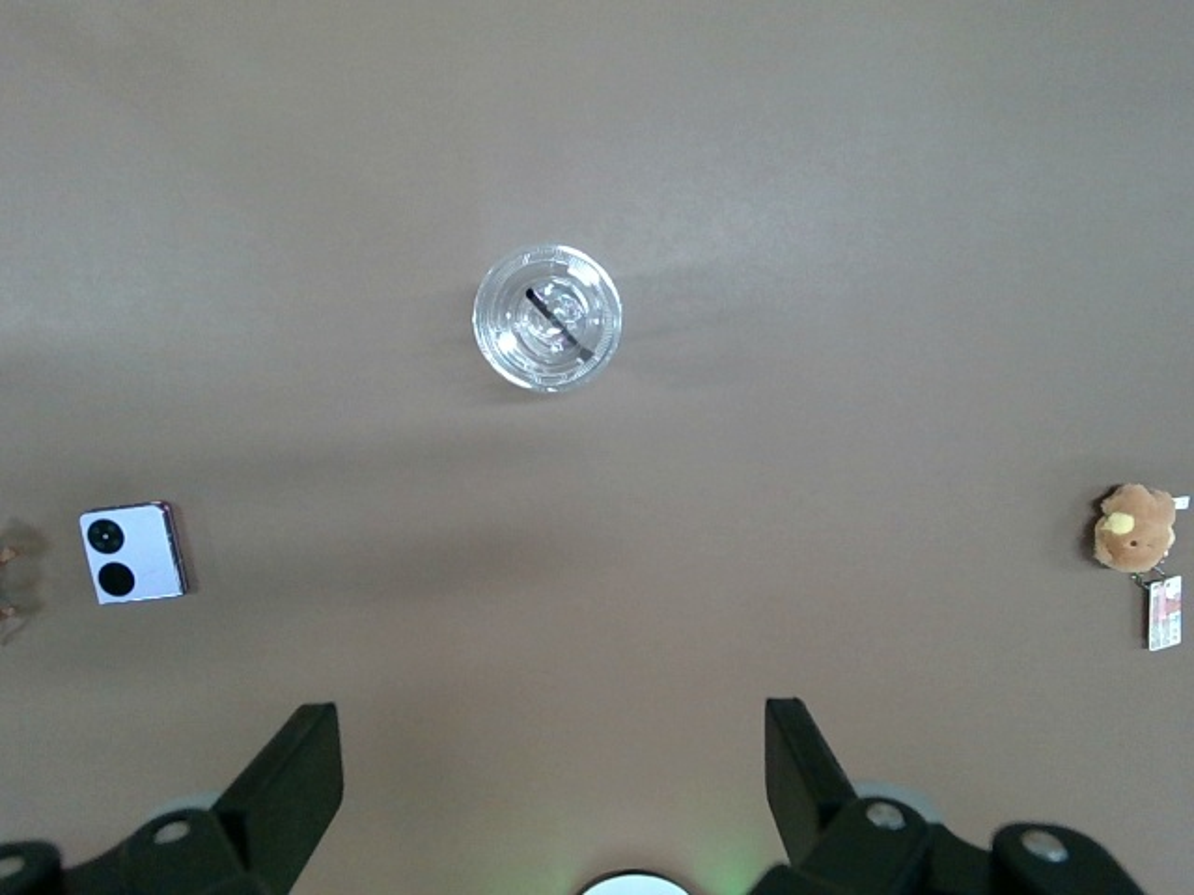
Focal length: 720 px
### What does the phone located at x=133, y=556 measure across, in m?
Looks like 0.079 m.

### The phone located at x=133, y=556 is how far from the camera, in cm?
Maybe 62.6 cm.

